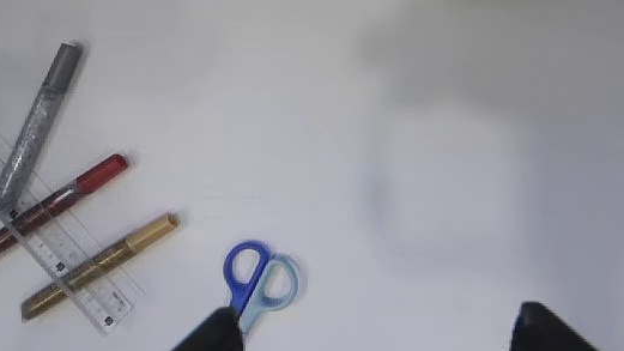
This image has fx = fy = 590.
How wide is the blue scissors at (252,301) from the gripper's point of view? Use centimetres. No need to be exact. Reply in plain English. Maybe 5 centimetres.
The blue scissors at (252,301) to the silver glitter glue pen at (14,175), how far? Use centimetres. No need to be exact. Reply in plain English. Estimated: 19 centimetres.
